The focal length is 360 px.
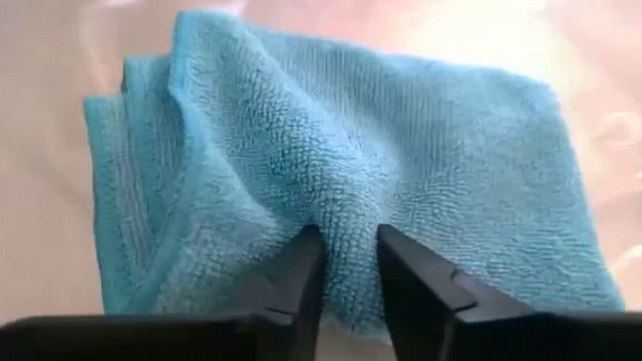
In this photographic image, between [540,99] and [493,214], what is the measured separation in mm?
55

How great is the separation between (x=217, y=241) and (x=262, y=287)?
35mm

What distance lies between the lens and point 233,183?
107 millimetres

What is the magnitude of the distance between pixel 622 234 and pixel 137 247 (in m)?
0.177

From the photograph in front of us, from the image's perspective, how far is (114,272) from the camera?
112 millimetres

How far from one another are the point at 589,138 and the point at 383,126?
0.350ft

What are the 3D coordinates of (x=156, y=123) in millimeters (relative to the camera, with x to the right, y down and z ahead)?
(-57, -20, 126)

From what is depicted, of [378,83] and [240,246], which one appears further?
[378,83]

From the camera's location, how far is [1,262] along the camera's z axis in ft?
0.396

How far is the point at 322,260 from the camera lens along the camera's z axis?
0.089m

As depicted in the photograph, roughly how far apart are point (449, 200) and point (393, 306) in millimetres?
42

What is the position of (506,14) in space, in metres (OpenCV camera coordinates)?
(0.105, -0.094, 0.205)

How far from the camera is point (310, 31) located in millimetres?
185

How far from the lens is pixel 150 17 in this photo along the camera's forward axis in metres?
0.182

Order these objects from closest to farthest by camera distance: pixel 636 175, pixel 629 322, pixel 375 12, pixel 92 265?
1. pixel 629 322
2. pixel 92 265
3. pixel 636 175
4. pixel 375 12

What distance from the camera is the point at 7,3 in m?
0.180

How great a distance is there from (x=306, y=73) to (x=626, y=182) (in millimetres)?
142

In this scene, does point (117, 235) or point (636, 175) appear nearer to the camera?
point (117, 235)

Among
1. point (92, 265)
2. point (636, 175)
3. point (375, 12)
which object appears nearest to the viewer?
point (92, 265)

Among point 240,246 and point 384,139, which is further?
point 384,139

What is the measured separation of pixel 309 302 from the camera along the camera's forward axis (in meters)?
0.074

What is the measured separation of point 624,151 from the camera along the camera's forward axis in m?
0.163

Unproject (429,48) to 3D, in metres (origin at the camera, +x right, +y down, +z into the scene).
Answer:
(0.055, -0.067, 0.186)
